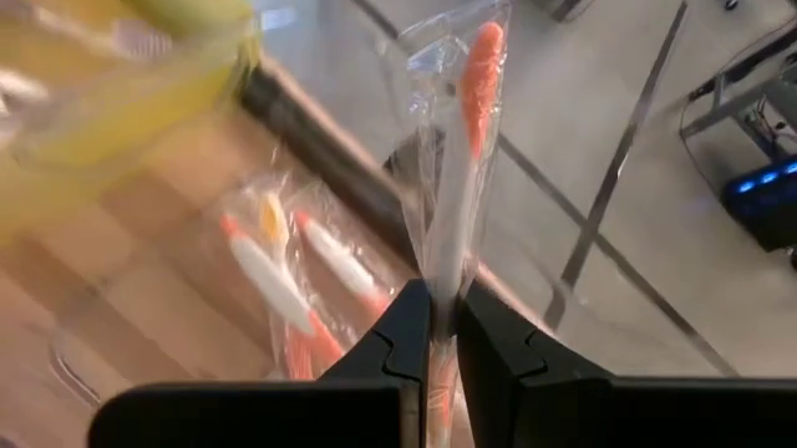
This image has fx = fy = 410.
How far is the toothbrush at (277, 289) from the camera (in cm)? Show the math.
True span ≈ 1.5 cm
Edge pixels: (265, 299), (291, 279)
Span in the image = sqrt((291 - 265)^2 + (299 - 279)^2) = 33 px
Depth = focal length * true span / span in the image = 410 * 1.5 / 33 = 18.6 cm
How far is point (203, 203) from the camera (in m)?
0.212
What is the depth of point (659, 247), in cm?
202.0
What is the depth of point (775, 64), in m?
2.688
